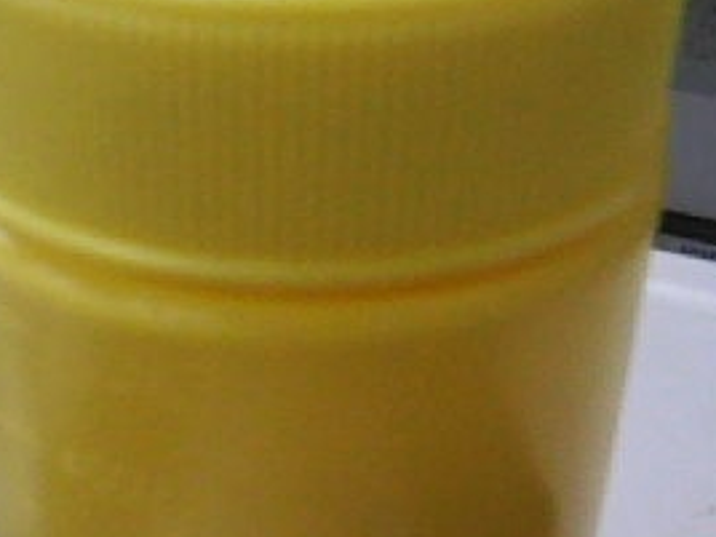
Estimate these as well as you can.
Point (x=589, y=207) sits 0.100 meters from the camera.
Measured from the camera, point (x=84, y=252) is 0.091 meters away.
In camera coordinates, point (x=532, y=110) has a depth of 0.090 meters.
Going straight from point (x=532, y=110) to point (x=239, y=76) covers 0.020 meters.
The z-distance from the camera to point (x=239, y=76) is 0.083 meters.
